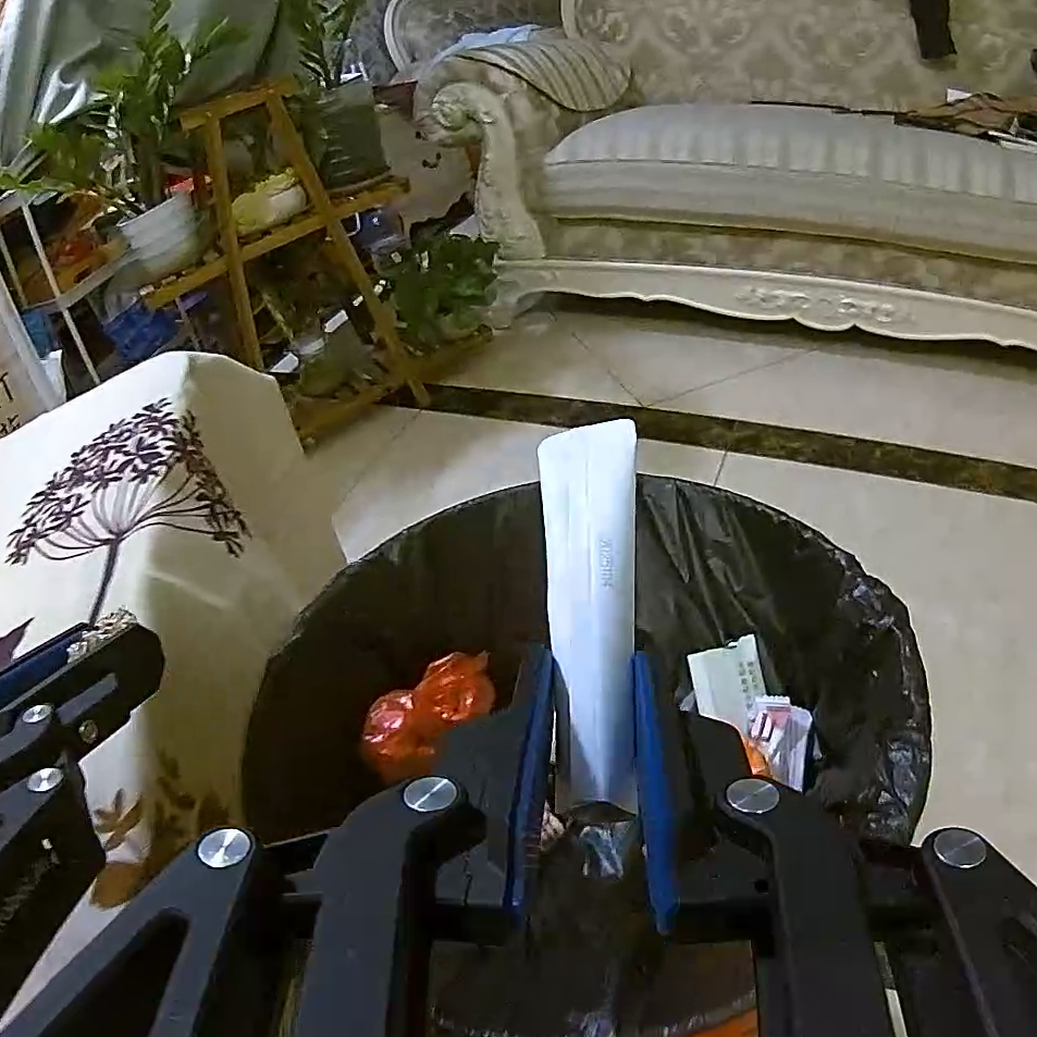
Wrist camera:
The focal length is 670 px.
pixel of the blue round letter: not in this picture
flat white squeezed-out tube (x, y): (590,582)
